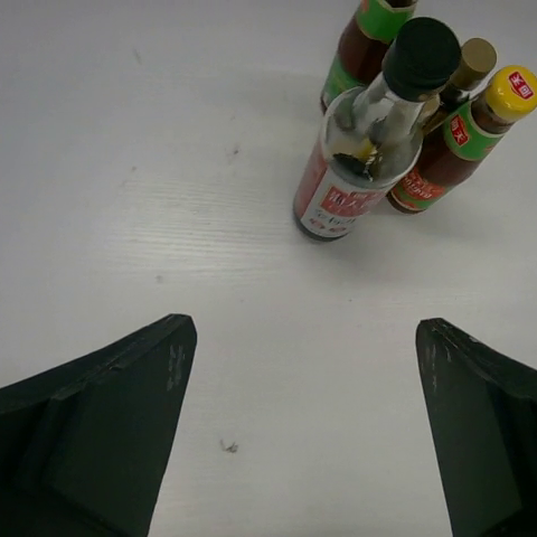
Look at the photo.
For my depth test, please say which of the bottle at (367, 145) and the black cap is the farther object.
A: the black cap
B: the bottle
B
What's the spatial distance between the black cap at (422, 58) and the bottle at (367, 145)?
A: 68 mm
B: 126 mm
A
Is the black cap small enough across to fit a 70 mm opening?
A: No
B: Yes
B
